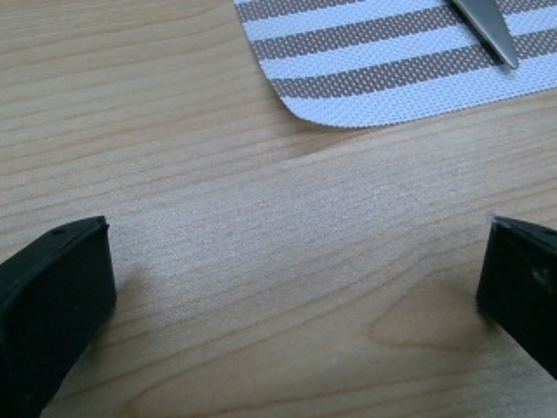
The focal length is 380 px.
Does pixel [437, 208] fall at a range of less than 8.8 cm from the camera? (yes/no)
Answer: no
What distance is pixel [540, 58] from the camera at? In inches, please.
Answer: 5.6 in
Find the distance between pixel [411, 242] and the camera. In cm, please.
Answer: 10.8 cm
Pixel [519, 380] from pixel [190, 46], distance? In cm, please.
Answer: 14.2 cm
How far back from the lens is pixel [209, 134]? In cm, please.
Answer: 12.0 cm
